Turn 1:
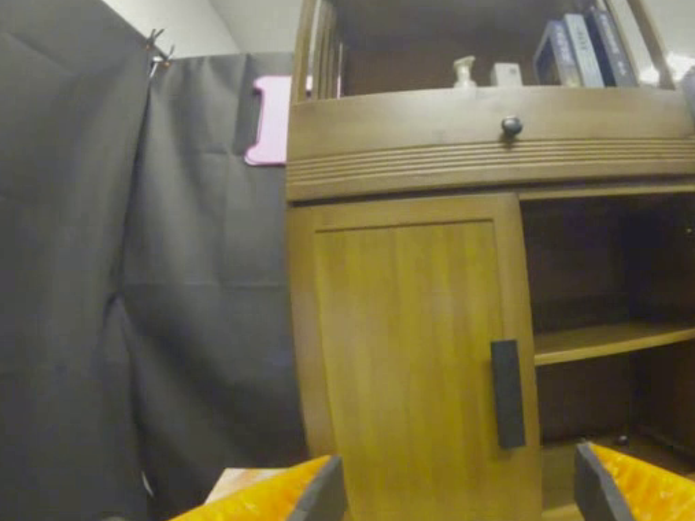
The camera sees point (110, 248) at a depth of 112.2 centimetres.
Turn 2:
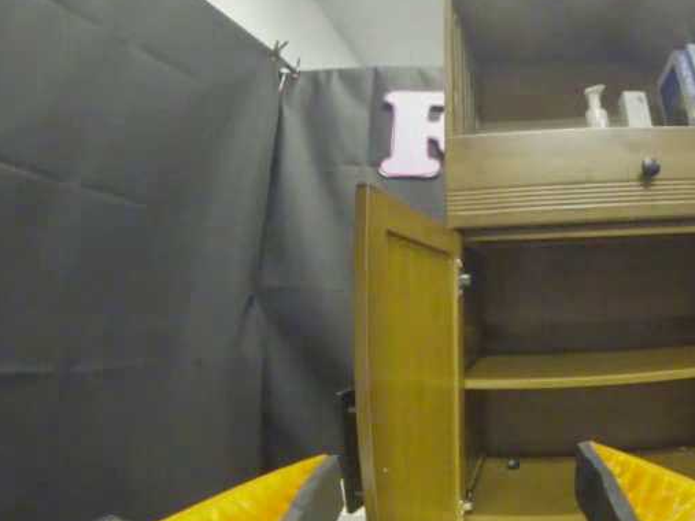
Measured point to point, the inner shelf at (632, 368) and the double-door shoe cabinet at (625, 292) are 33.4 centimetres apart.
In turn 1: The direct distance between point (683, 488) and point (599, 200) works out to 52.8 centimetres.
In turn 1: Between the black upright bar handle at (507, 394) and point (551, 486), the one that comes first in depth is the black upright bar handle at (507, 394).
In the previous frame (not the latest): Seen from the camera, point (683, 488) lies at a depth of 8.5 centimetres.
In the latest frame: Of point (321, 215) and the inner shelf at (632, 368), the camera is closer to the inner shelf at (632, 368).
